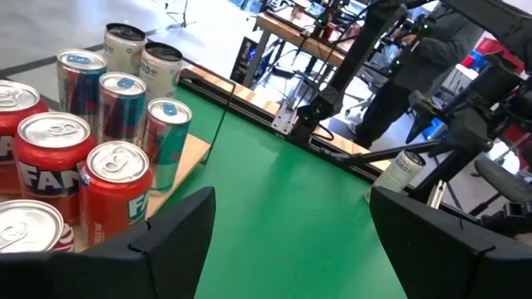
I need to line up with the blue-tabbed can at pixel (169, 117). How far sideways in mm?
Seen from the wrist camera, the blue-tabbed can at pixel (169, 117) is offset from the fingertips by 131 mm to the left.
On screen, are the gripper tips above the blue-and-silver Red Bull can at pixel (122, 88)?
No.
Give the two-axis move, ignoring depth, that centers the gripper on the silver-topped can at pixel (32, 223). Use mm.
Depth aside, aligning with the silver-topped can at pixel (32, 223) needs a move of 176 mm to the left and 56 mm down.
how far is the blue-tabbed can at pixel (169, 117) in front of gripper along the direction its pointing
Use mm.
Looking down the gripper's axis, the fingertips are behind the blue-tabbed can at pixel (169, 117) by 221 mm.
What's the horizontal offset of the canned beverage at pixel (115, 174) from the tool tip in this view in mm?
To line the gripper up with the canned beverage at pixel (115, 174), it needs to move 153 mm to the left.
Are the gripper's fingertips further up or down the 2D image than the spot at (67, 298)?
The gripper's fingertips are further up in the 2D image.
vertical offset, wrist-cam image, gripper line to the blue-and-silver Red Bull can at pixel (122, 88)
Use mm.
Viewed through the wrist-mounted camera, the blue-and-silver Red Bull can at pixel (122, 88) is displaced vertically from the gripper's boresight by 17 mm up.
